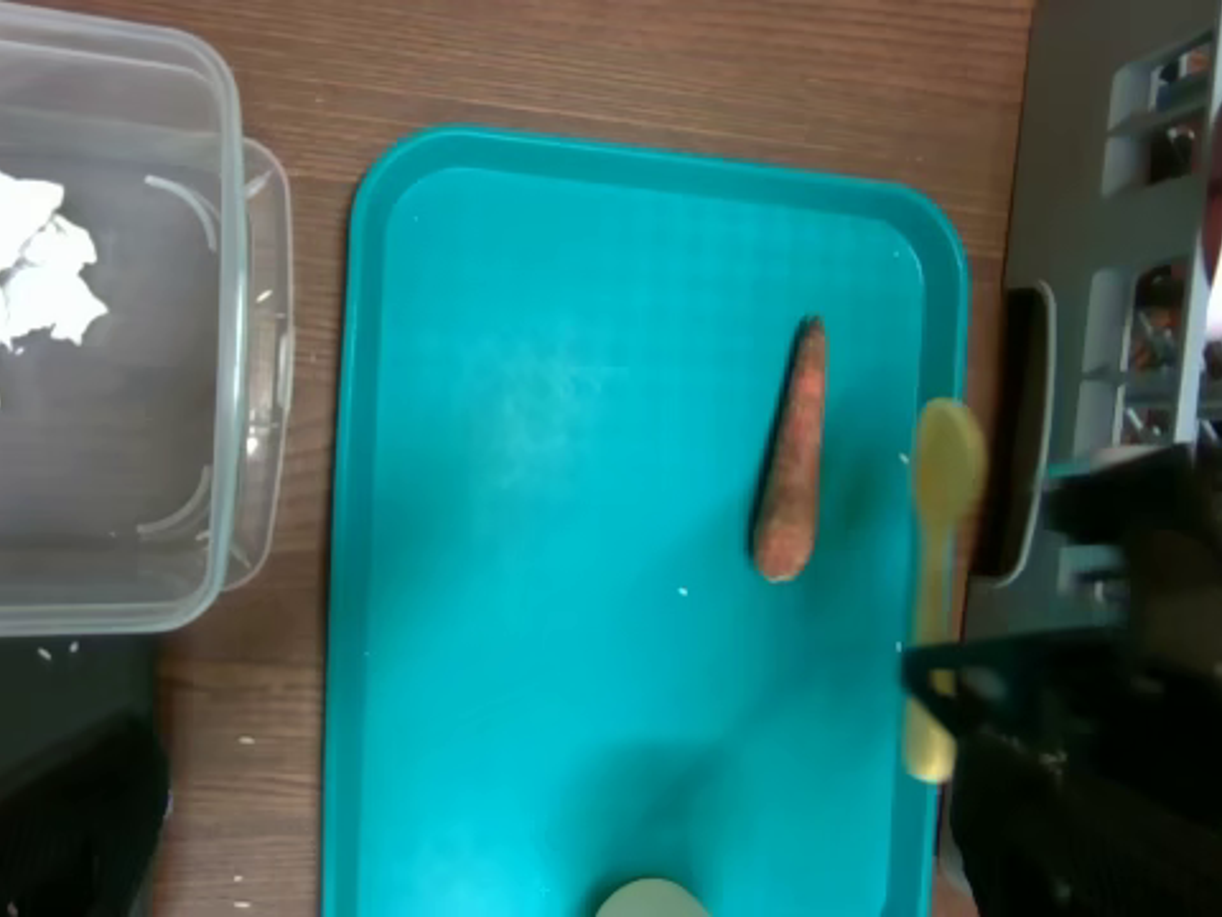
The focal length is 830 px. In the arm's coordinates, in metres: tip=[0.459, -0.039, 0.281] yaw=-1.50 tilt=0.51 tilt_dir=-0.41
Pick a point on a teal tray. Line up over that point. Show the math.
Teal tray: pixel (614, 709)
Where the gripper would land: (401, 526)
Offset right in the picture ≈ 0.100 m
Offset up in the picture ≈ -0.087 m
Picture right, in the arm's axes = (cos(yaw), sin(yaw)) = (cos(-1.50), sin(-1.50)) = (0.071, -0.997)
Picture up, in the arm's axes = (-sin(yaw), cos(yaw)) = (0.997, 0.071)
Move = offset right × picture right + offset up × picture up = 0.100 × (0.071, -0.997) + (-0.087) × (0.997, 0.071) = (-0.080, -0.106) m
Target = tip + move = (0.459, -0.039) + (-0.080, -0.106) = (0.379, -0.145) m
Length of the move = √((-0.080)² + (-0.106)²) = 0.133 m
Lined up before moving (within 0.02 m)? 0.133 ≥ 0.02, so no
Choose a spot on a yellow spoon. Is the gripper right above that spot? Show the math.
Yellow spoon: pixel (948, 462)
Where the gripper would land: (401, 526)
Offset right in the picture ≈ 0.267 m
Offset up in the picture ≈ 0.032 m
Picture right, in the arm's axes = (cos(yaw), sin(yaw)) = (cos(-1.50), sin(-1.50)) = (0.071, -0.997)
Picture up, in the arm's axes = (-sin(yaw), cos(yaw)) = (0.997, 0.071)
Move = offset right × picture right + offset up × picture up = 0.267 × (0.071, -0.997) + 0.032 × (0.997, 0.071) = (0.051, -0.264) m
Target = tip + move = (0.459, -0.039) + (0.051, -0.264) = (0.510, -0.303) m
Length of the move = √(0.051² + (-0.264)²) = 0.269 m
Lined up (within 0.02 m)? 0.269 ≥ 0.02, so no
